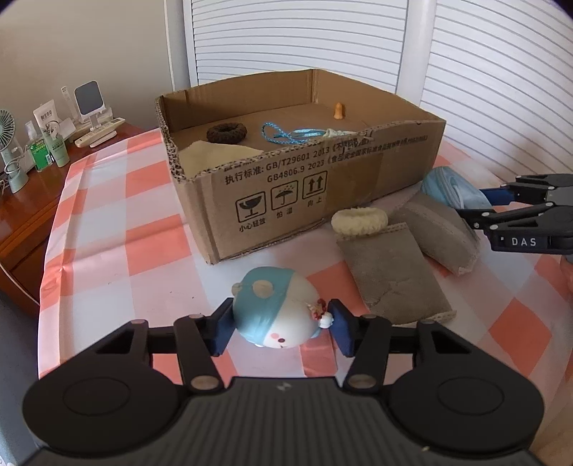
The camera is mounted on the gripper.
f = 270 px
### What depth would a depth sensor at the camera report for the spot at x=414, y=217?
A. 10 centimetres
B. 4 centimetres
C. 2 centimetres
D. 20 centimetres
D. 20 centimetres

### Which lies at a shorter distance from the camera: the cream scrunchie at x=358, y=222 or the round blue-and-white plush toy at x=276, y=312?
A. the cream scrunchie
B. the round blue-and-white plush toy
B. the round blue-and-white plush toy

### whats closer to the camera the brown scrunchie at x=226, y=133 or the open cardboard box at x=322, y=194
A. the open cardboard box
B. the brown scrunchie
A. the open cardboard box

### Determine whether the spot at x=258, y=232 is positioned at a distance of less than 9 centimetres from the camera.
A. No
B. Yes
A. No

